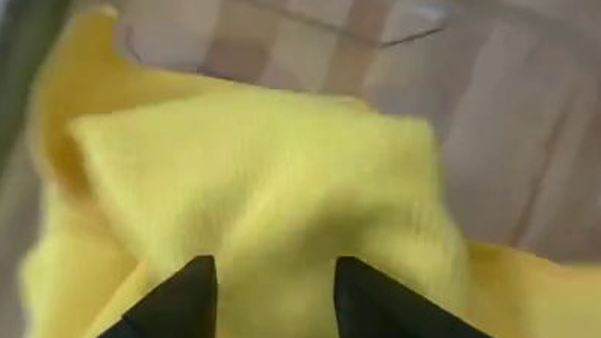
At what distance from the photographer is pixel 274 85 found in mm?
231

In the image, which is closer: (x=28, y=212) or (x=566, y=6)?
(x=28, y=212)

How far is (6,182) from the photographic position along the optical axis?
21.5cm

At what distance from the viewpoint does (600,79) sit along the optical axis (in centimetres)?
24.2

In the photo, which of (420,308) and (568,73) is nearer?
(420,308)

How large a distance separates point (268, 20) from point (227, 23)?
0.019m

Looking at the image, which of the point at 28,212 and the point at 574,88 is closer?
the point at 28,212

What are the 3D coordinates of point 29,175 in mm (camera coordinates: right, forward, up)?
(-128, 217, -3)

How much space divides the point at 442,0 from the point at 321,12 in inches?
2.20

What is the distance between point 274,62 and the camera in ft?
0.760

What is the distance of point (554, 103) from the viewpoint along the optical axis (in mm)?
239

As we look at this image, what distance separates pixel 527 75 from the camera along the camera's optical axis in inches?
9.44

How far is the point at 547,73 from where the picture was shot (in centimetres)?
24.0

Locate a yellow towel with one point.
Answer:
(264, 179)

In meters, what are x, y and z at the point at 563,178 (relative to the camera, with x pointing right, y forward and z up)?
(0.117, 0.236, -0.005)

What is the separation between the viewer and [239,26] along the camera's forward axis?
0.232m

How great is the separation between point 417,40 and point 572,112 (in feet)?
0.253

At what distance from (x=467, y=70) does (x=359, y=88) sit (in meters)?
0.050
